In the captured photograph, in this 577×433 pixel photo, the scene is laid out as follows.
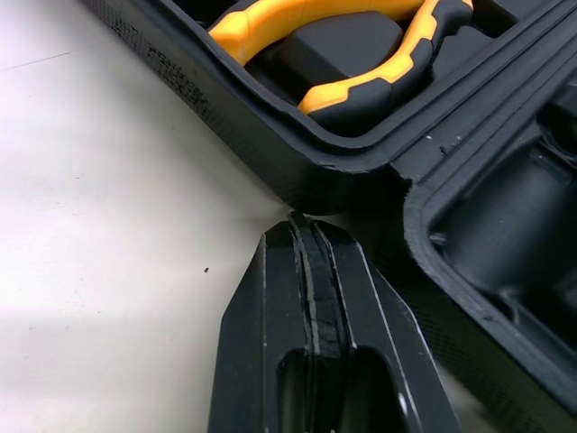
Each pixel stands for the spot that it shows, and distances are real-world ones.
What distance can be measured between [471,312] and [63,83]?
0.424 feet

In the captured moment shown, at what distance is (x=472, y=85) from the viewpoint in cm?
9.8

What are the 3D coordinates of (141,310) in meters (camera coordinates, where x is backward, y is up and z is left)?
(-0.086, -0.024, 0.036)

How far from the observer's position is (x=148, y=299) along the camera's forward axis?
0.289ft

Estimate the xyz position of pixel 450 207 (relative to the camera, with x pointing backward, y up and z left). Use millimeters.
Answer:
(-76, 2, -35)

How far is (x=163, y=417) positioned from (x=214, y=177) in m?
0.062

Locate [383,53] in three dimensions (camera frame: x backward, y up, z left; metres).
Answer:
(-0.104, 0.047, -0.028)

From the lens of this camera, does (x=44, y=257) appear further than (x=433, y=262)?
Yes

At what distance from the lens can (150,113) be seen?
4.39 inches

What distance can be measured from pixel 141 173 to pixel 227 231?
3.1 centimetres

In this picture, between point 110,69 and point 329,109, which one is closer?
point 329,109

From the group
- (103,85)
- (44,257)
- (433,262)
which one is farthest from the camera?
(103,85)

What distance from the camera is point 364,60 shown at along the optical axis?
100 millimetres

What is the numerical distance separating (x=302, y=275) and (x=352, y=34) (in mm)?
78

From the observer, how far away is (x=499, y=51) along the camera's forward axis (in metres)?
0.110

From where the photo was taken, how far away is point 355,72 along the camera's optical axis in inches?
3.81

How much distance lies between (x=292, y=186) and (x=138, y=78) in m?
0.069

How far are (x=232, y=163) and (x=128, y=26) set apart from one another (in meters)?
0.056

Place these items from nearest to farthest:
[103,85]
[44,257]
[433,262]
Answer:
[433,262]
[44,257]
[103,85]

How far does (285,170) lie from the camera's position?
8.6cm

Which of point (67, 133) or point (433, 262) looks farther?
point (67, 133)

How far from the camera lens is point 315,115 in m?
0.082

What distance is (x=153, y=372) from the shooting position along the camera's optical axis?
0.081 metres
